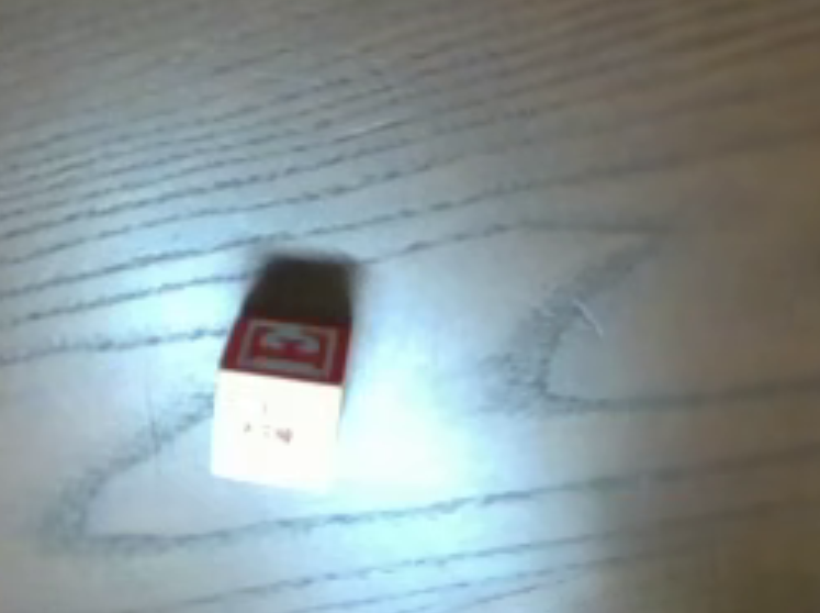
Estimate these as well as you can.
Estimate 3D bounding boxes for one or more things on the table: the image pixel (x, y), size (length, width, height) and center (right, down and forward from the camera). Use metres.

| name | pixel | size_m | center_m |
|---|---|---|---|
| red and white block | [278, 403] | [0.033, 0.030, 0.031] | [-0.032, 0.022, 0.272] |

